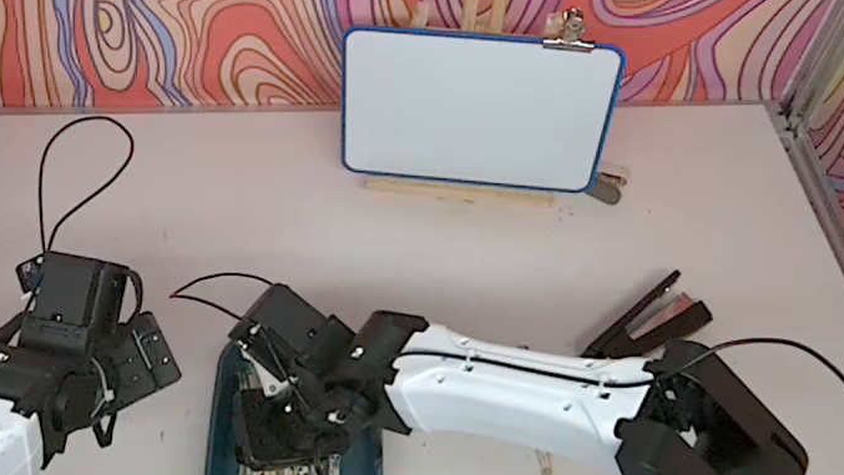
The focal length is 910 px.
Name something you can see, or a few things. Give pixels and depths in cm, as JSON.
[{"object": "small white whiteboard", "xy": [496, 109], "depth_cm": 99.9}]
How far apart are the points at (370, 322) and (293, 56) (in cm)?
59.2
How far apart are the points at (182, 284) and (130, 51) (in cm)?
47.4
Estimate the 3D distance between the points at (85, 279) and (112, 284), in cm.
3.2
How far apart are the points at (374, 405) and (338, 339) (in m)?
0.082
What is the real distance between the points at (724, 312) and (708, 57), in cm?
38.0
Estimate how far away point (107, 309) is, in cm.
67.8
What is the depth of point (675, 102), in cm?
126.8
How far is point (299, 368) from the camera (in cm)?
69.2
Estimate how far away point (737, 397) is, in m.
0.534
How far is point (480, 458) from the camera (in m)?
0.913
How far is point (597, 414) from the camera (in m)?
0.530
